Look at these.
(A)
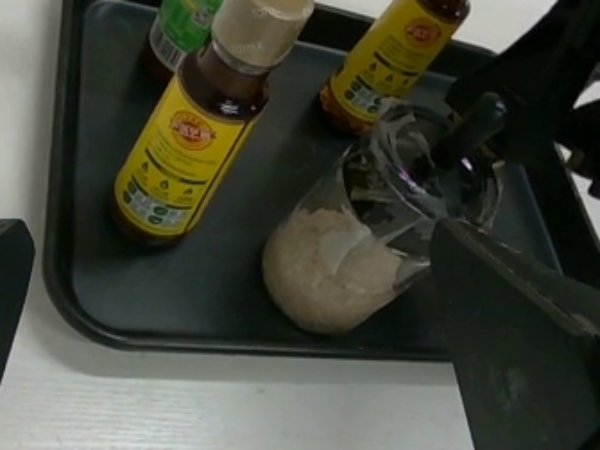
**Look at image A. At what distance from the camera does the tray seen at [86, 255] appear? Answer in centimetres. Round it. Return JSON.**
{"result_cm": 32}

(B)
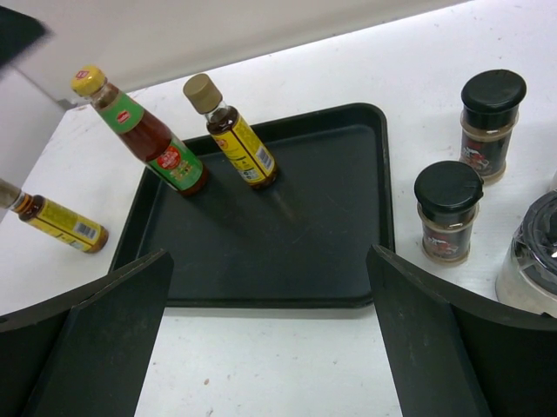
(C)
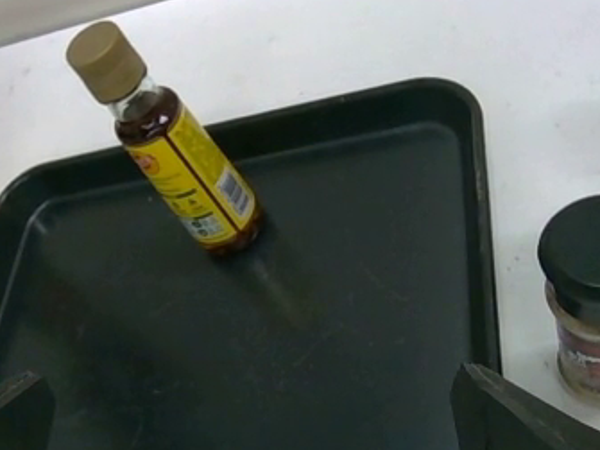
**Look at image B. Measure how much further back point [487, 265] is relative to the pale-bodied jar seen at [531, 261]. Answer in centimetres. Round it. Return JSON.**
{"result_cm": 10}

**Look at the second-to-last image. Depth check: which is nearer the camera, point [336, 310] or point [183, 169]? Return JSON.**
{"result": "point [336, 310]"}

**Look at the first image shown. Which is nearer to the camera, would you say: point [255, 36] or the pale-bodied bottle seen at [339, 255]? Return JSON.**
{"result": "point [255, 36]"}

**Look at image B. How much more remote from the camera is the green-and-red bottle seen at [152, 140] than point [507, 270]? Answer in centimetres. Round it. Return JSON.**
{"result_cm": 16}

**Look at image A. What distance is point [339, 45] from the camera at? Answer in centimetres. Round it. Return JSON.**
{"result_cm": 47}

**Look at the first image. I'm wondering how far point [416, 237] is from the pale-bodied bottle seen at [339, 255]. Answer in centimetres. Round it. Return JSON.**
{"result_cm": 4}

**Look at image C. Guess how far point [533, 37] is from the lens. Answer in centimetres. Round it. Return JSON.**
{"result_cm": 44}

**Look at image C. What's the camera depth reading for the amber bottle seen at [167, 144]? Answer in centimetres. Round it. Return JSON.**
{"result_cm": 35}

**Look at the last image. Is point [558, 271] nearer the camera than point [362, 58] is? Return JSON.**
{"result": true}

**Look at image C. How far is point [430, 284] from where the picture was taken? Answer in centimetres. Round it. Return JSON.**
{"result_cm": 37}

